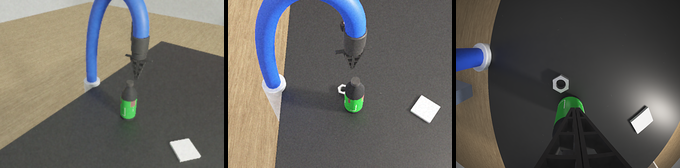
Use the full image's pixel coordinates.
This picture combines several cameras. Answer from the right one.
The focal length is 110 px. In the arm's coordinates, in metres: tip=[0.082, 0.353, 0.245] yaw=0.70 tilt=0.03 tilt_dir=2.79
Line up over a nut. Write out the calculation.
Nut: pixel (558, 88)
Where the gripper would land: (571, 82)
Error right in the picture: about -0.032 m
Error up in the picture: about -0.012 m
Picture right, in the arm's axes = (cos(yaw), sin(yaw)) = (cos(0.70), sin(0.70)) = (0.765, 0.644)
Picture up, in the arm's axes = (-sin(yaw), cos(yaw)) = (-0.644, 0.765)
Move = error right * picture right + error up * picture up = -0.032 * (0.765, 0.644) + (-0.012) * (-0.644, 0.765) = (-0.017, -0.030) m
New position = tip + move = (0.082, 0.353) + (-0.017, -0.030) = (0.065, 0.323) m
Distance to move = sqrt((-0.017)^2 + (-0.030)^2) = 0.034 m
Lined up before the move (within 0.02 m)? 0.034 >= 0.02, so no
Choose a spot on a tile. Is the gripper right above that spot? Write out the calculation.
Tile: pixel (642, 120)
Where the gripper would land: (571, 82)
Error right in the picture: about 0.252 m
Error up in the picture: about -0.126 m
Picture right, in the arm's axes = (cos(yaw), sin(yaw)) = (cos(0.70), sin(0.70)) = (0.765, 0.644)
Picture up, in the arm's axes = (-sin(yaw), cos(yaw)) = (-0.644, 0.765)
Move = error right * picture right + error up * picture up = 0.252 * (0.765, 0.644) + (-0.126) * (-0.644, 0.765) = (0.274, 0.066) m
New position = tip + move = (0.082, 0.353) + (0.274, 0.066) = (0.356, 0.419) m
Distance to move = sqrt(0.274^2 + 0.066^2) = 0.282 m
Lined up (within 0.02 m)? 0.282 >= 0.02, so no
